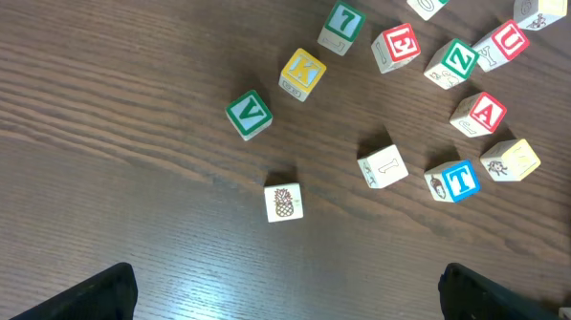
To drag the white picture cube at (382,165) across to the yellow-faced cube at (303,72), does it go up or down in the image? Up.
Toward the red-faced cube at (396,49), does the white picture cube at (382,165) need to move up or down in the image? Up.
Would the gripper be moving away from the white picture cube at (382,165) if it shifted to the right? No.
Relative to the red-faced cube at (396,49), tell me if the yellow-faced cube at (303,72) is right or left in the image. Left.
